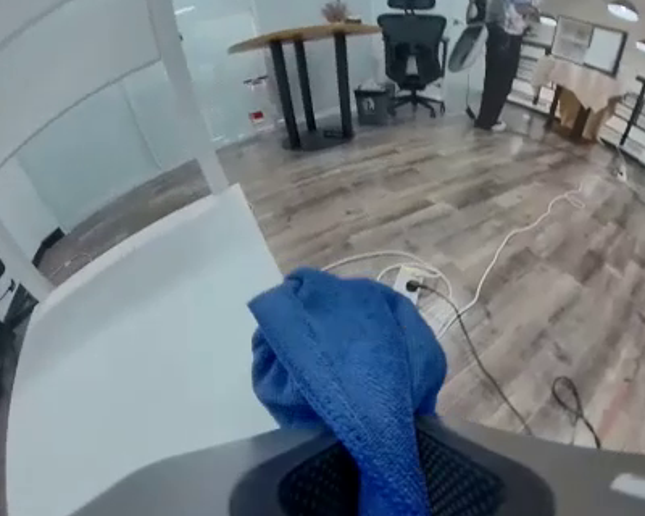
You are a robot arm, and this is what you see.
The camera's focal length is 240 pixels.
Estimate the extra distance from the camera to the surface at x=571, y=226 compared with the surface at x=197, y=318. Something like 0.581 m.
Estimate the extra distance from the camera to the surface at x=332, y=178 compared with the surface at x=231, y=191. Something like 0.981 m.
Estimate the extra distance from the camera to the surface at x=282, y=171 compared with the surface at x=262, y=411. Something like 1.369 m.
Say how far the surface at x=262, y=411 is from the surface at x=332, y=178. About 1.310 m, straight-line.
how far away is the surface at x=228, y=170 from the camera in this shot 1.722 m from the camera.
